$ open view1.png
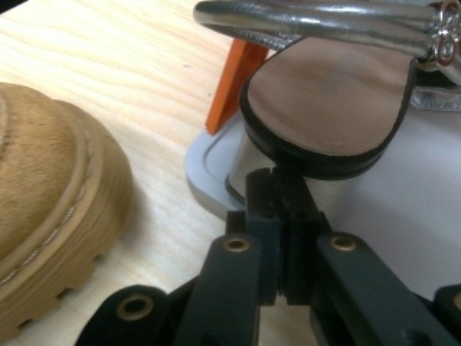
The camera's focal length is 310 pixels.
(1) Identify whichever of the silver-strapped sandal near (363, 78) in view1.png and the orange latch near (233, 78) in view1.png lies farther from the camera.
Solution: That would be the orange latch.
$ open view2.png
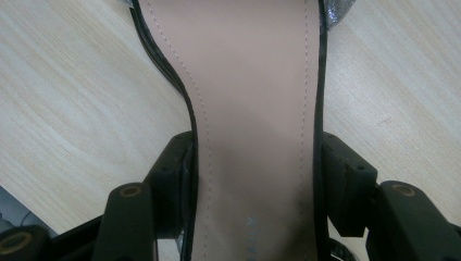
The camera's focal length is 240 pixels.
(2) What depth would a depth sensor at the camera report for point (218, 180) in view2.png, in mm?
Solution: The camera is 78 mm from point (218, 180) in view2.png.
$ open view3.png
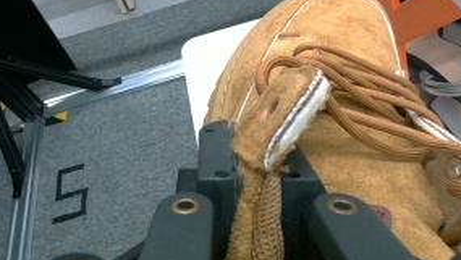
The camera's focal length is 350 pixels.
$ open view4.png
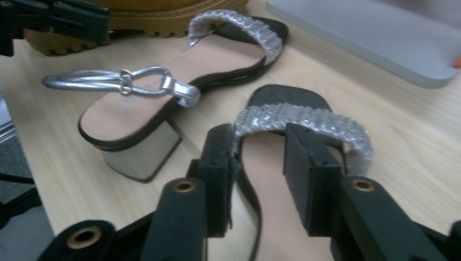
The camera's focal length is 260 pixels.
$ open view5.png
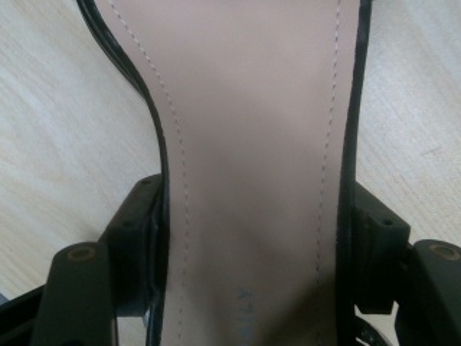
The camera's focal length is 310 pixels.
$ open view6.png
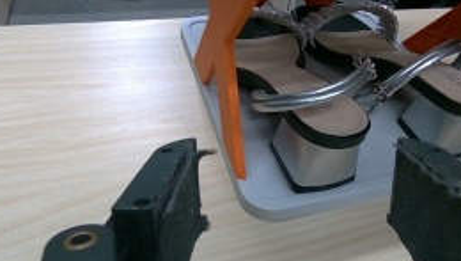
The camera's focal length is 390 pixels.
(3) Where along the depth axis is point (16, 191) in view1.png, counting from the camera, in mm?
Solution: The depth is 100 mm.
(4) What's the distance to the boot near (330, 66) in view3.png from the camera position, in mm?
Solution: About 163 mm.
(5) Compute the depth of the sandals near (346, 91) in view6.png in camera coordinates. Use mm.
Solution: Close to 218 mm.
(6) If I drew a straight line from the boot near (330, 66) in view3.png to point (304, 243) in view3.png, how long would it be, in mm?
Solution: Around 103 mm, point to point.
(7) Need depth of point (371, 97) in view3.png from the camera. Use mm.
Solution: That's 166 mm.
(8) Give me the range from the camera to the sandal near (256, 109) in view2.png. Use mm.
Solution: Somewhere near 79 mm.
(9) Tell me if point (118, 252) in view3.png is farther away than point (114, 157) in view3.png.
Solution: no
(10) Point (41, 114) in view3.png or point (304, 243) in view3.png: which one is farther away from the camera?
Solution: That's point (41, 114) in view3.png.
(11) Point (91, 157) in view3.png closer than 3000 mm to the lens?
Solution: yes
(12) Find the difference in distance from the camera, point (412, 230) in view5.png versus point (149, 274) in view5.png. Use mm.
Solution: About 54 mm further away.
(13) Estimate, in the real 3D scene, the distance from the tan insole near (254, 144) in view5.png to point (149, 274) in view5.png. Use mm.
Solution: The distance is about 38 mm.
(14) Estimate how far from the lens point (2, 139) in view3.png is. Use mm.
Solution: About 1184 mm from the camera.
